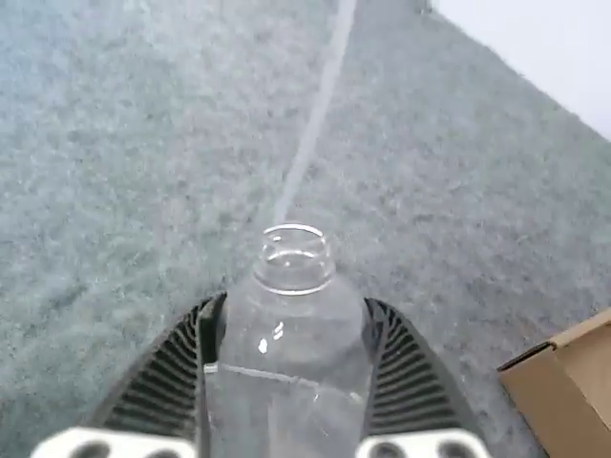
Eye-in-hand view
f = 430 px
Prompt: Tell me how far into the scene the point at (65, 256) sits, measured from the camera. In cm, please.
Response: 24.3 cm

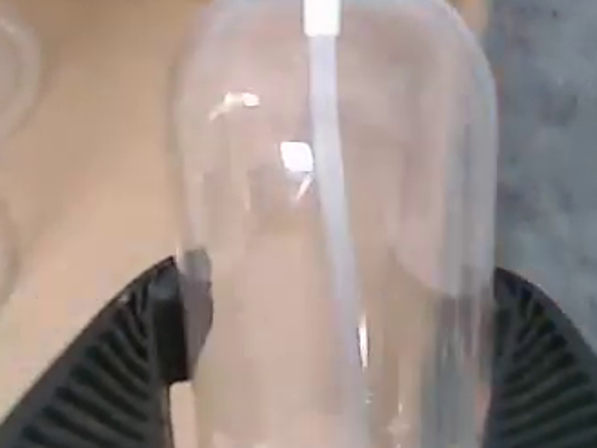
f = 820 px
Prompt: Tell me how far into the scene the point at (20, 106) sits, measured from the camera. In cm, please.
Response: 21.6 cm

